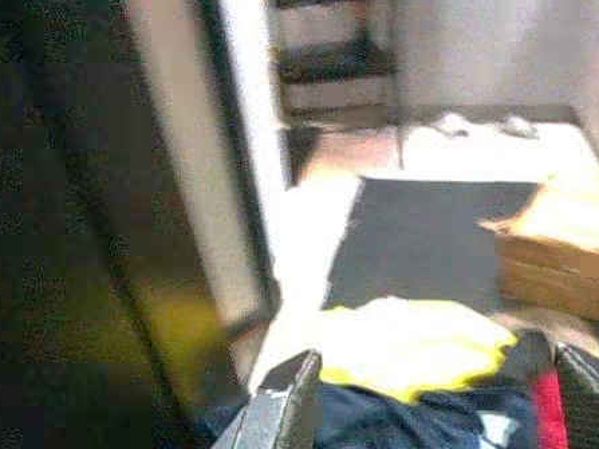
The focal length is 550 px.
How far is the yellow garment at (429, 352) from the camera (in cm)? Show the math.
Physical size ≈ 16.3 cm
Endpoints: (318, 346), (503, 356)
Size in pixels = √((503 - 318)² + (356 - 346)²) = 185 px
Distance from the camera = focal length × physical size / size in pixels = 550 × 16.3 / 185 = 48.5 cm
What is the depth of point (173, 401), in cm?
39.4
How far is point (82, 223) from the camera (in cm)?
28.9
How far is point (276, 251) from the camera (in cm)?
133.8
